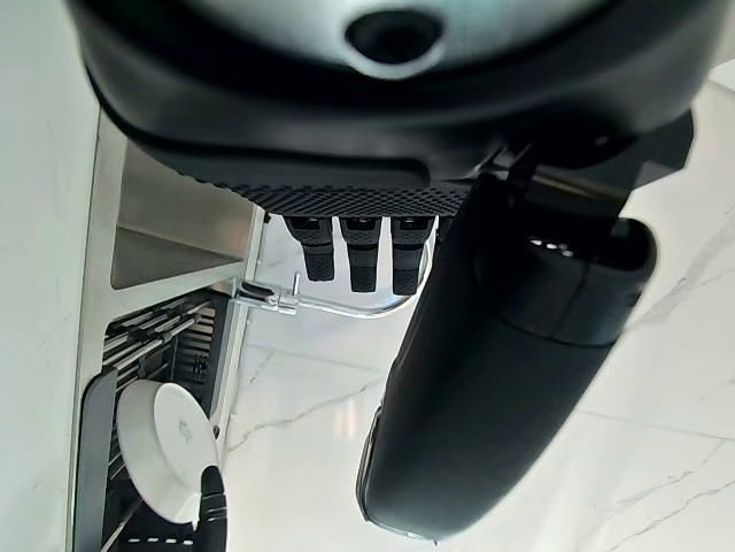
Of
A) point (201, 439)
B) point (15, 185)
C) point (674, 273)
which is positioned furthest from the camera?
point (674, 273)

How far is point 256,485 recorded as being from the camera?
2.474ft

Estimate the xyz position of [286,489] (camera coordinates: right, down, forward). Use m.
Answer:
(-0.218, 0.435, 0.768)

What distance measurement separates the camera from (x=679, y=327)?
2.248 feet

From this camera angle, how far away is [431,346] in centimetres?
6.7

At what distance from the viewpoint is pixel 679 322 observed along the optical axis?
26.90 inches

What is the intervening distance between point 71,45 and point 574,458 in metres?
0.894

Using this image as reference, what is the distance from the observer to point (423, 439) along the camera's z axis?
0.244ft

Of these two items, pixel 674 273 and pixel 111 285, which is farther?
pixel 674 273

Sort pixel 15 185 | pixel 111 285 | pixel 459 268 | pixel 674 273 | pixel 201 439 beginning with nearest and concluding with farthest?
pixel 459 268 < pixel 15 185 < pixel 111 285 < pixel 201 439 < pixel 674 273

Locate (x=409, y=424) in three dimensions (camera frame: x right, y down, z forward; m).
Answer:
(0.005, 0.029, 0.075)

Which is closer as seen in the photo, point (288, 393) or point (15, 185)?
point (15, 185)

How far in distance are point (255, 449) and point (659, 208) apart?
3.015 feet

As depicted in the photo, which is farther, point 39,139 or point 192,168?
point 39,139

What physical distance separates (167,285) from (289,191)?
0.952ft

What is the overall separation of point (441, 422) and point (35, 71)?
21.3cm

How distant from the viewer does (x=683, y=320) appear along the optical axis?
0.684 metres

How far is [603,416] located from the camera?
70.2 cm

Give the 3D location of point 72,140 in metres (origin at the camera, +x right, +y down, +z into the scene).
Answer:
(-0.159, -0.076, 0.176)

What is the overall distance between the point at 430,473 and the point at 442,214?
0.224ft

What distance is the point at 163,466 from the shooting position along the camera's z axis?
1.180ft

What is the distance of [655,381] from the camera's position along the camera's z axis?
69.9cm

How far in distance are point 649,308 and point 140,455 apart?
32.59 inches
